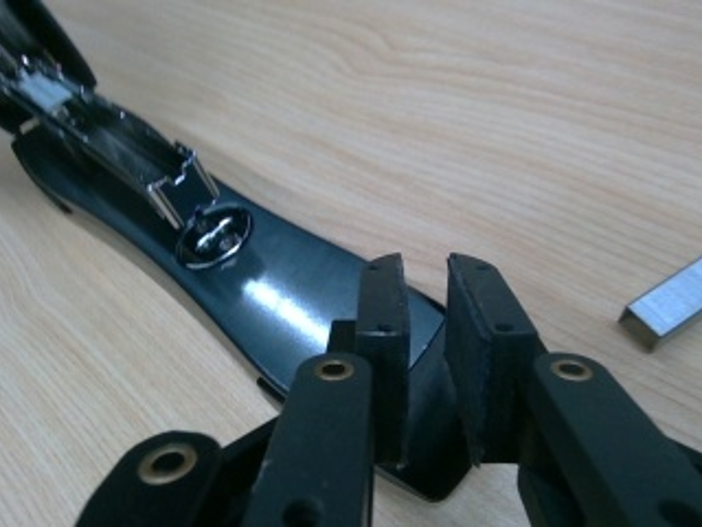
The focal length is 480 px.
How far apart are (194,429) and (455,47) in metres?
0.209

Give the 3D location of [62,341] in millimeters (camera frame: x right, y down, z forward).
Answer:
(-101, 28, 175)

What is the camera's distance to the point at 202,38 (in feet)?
0.957

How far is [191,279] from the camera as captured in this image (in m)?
0.162

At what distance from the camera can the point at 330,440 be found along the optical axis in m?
0.057

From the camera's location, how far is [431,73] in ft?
0.749

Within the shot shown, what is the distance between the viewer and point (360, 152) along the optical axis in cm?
20.4

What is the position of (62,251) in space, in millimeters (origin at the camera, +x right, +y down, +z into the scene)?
(-117, -5, 203)

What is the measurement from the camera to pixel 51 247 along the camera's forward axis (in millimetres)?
206

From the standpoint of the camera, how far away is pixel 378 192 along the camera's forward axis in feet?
0.619

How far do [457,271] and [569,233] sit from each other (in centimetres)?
8.5

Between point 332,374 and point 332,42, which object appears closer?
point 332,374

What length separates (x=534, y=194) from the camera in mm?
173

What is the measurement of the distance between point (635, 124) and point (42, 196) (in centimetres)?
26.0

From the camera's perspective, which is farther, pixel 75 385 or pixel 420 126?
pixel 420 126

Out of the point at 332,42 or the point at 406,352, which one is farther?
the point at 332,42

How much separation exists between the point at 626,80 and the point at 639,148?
4.4cm

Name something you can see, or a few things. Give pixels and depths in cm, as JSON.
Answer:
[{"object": "staples", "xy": [685, 297], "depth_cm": 12.8}]
